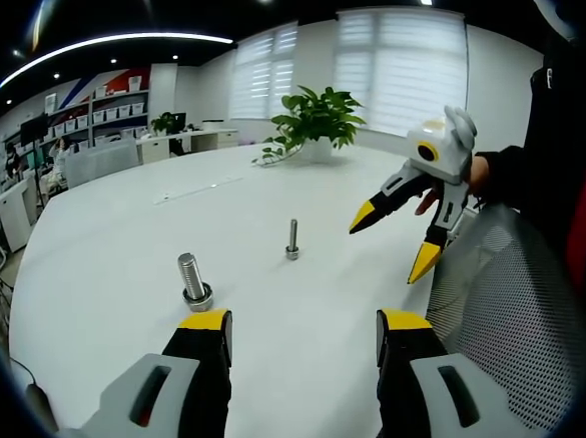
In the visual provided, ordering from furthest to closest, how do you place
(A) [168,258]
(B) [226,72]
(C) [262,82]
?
(B) [226,72] > (C) [262,82] > (A) [168,258]

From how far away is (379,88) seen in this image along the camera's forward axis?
206.7 cm

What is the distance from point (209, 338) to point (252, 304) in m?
0.151

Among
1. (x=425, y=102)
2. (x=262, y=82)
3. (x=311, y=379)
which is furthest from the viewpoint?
(x=262, y=82)

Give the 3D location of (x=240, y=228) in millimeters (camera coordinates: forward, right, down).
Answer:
(375, -94, 17)

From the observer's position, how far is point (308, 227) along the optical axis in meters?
0.395

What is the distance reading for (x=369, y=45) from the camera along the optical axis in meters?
1.907

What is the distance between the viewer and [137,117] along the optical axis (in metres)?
3.535

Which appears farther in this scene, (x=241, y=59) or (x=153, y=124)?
(x=241, y=59)

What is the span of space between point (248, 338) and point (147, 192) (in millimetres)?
543

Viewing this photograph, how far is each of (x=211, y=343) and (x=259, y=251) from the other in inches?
9.50

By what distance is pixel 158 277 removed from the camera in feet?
0.784

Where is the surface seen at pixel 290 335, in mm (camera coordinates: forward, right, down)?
(190, -3, 117)

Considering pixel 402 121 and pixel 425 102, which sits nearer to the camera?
pixel 425 102

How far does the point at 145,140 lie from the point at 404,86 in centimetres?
320.5

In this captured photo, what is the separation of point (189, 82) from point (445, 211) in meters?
6.077

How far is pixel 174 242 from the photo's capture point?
315mm

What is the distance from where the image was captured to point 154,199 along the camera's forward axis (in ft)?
1.547

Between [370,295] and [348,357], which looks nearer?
[348,357]

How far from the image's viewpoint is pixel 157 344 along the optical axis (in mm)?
153

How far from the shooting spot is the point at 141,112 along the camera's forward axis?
3.563 metres

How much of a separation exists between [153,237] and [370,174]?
2.628ft

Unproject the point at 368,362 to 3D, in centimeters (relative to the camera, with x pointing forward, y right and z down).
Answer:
(16.0, 7.1, 13.8)
